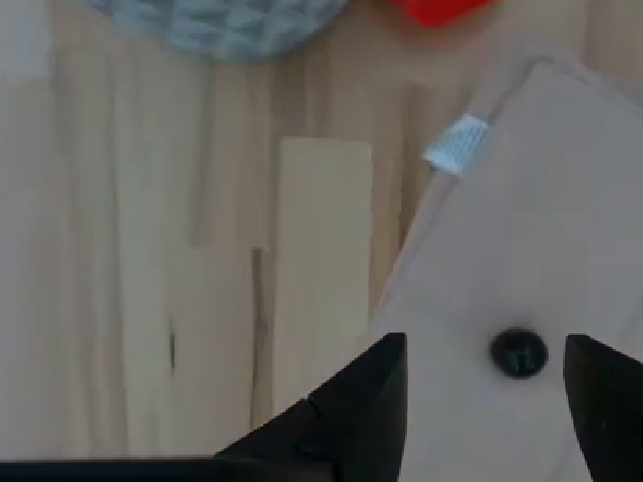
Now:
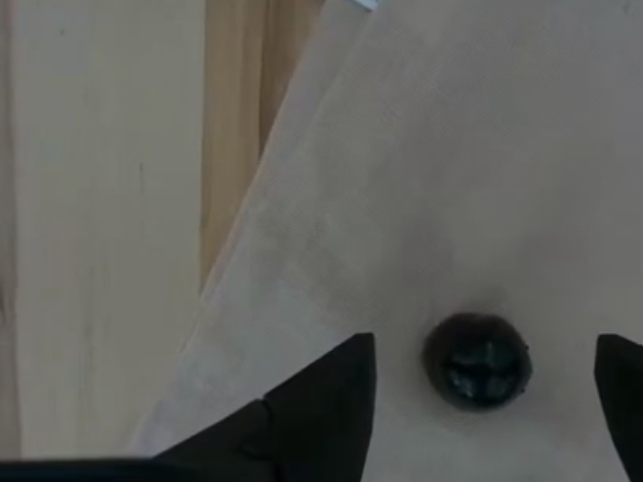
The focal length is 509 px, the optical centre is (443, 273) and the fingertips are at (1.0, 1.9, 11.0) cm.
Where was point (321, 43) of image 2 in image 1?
[432, 195]
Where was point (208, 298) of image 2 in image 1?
[375, 325]
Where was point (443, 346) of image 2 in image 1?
[500, 345]
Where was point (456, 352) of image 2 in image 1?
[507, 348]
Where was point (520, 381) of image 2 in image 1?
[546, 363]
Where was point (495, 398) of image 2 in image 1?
[529, 371]
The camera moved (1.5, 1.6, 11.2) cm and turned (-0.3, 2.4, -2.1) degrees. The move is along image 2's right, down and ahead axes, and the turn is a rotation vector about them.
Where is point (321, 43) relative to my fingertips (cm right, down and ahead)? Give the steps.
Match in image 1: (432, 195)
Lens distortion: small
With the camera's turn undone = (432, 195) rotated by (0.3, -2.4, 2.1) degrees = (414, 191)
Parallax in y = 191 - 43 = 148 px
Pixels from centre = 191 - 273 = -82 px
Depth = (focal length × move down - pixels from centre × move ahead) / parallax = (509 × 1.6 - (-82) × 11.2) / 148 = (814.4 - (-918.4)) / 148 = 1732.8 / 148 = 11.7 cm
Right of the camera = (x - centre x) × depth / focal length = (321 - 443) × 11.7 / 509 = -2.8 cm
Down from the camera = (y - centre y) × depth / focal length = (43 - 273) × 11.7 / 509 = -5.3 cm
From the fingertips = (right, down, depth) - fingertips = (-2.8, -5.3, 11.7) - (1.0, 1.9, 11.0) = (-3.8, -7.2, 0.7) cm
Between the fingers? no
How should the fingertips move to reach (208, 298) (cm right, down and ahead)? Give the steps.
Match in image 1: (375, 325)
Lens distortion: small
With the camera's turn undone = (375, 325) rotated by (0.3, -2.4, 2.1) degrees = (351, 320)
Parallax in x = 351 - 208 = 143 px
Pixels from centre = 351 - 443 = -92 px
Depth = (focal length × move right - pixels from centre × move ahead) / parallax = (509 × 1.5 - (-92) × 11.2) / 143 = (763.5 - (-1030.4)) / 143 = 1793.9 / 143 = 12.5 cm
Right of the camera = (x - centre x) × depth / focal length = (208 - 443) × 12.5 / 509 = -5.8 cm
Down from the camera = (y - centre y) × depth / focal length = (298 - 273) × 12.5 / 509 = 0.6 cm
From the fingertips = (right, down, depth) - fingertips = (-5.8, 0.6, 12.5) - (1.0, 1.9, 11.0) = (-6.8, -1.3, 1.5) cm
Between the fingers? no
